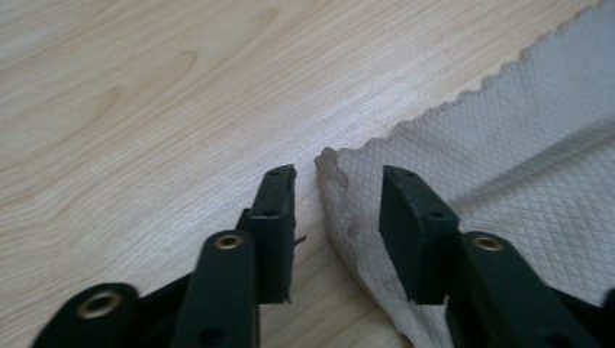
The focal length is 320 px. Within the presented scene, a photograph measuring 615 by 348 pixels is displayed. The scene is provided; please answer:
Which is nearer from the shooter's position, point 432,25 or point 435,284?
point 435,284

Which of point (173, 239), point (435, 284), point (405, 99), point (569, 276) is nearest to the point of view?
point (435, 284)

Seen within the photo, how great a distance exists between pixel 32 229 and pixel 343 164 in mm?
134

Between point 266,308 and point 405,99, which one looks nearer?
point 266,308

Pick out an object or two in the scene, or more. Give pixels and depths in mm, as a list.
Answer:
- cloth (522,145): 138 mm

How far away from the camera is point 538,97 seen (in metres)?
0.15

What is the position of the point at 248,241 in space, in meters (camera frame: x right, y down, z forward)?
(-0.013, 0.015, 0.071)

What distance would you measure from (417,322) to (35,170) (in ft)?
0.56

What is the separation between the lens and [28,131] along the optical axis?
150mm

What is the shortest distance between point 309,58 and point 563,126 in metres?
0.12

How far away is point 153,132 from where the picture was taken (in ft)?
0.48

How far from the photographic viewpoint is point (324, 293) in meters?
0.12

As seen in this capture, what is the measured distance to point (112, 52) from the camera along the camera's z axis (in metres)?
0.17

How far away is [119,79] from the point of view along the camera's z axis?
0.16 metres

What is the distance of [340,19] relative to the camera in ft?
0.55

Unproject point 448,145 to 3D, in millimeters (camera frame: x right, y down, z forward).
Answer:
(58, -12, 128)

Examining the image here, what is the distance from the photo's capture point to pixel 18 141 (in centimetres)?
14.8

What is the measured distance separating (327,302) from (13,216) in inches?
5.45
